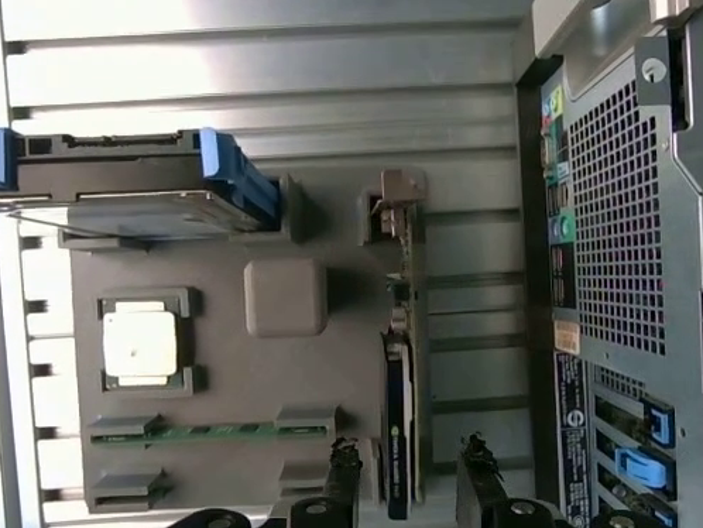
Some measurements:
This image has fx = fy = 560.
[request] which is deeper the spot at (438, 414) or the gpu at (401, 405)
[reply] the spot at (438, 414)
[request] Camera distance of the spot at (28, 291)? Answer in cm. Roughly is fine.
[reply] 36 centimetres
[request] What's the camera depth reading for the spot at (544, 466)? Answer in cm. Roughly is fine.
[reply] 33 centimetres
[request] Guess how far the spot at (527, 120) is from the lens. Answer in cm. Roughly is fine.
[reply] 33 centimetres
